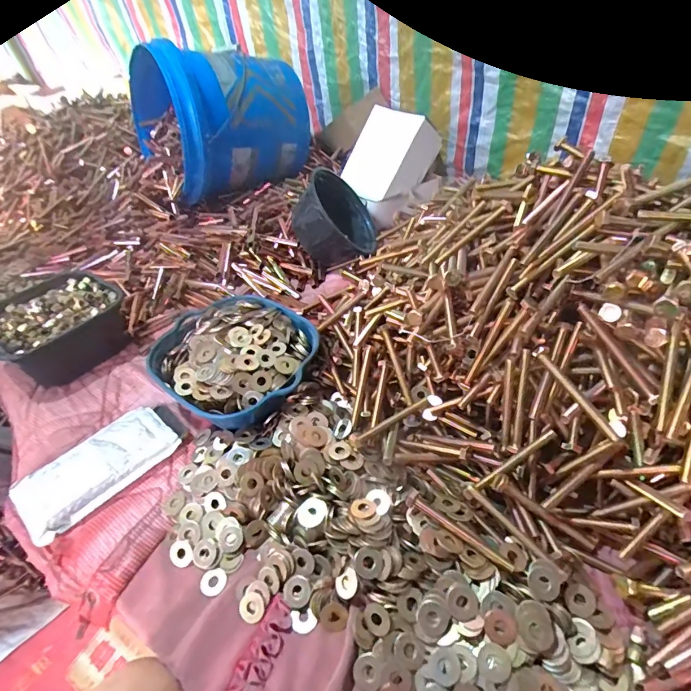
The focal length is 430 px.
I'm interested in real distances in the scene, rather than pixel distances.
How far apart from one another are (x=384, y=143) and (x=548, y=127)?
34.0 cm

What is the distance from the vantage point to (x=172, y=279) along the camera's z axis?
27.52 inches

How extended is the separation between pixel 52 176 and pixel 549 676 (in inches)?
47.62

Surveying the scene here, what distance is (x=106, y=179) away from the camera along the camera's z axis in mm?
949

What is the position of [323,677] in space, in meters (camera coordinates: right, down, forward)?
(-0.018, 0.274, 0.353)

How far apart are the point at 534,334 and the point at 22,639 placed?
1.012 m

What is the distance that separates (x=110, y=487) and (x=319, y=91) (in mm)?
1055

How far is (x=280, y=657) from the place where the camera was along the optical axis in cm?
36.1

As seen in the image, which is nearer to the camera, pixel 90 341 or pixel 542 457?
pixel 542 457

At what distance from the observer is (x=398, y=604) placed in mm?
360

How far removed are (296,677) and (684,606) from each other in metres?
0.320

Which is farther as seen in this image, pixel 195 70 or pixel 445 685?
pixel 195 70

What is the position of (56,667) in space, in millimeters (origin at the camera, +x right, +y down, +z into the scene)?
(-505, 563, 747)

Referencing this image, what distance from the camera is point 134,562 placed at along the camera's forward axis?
426mm

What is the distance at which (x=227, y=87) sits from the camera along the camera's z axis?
0.759 m

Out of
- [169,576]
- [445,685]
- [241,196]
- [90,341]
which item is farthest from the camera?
[241,196]

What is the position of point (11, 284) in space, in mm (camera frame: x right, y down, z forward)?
(-593, -109, 758)

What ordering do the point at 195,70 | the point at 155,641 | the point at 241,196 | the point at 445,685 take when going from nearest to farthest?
1. the point at 445,685
2. the point at 155,641
3. the point at 195,70
4. the point at 241,196

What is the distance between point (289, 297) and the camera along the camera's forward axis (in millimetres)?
709

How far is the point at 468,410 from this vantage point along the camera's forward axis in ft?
1.604

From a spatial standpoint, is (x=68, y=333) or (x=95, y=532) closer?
(x=95, y=532)

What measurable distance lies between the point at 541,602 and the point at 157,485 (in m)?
0.397

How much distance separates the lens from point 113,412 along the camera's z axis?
1.835ft
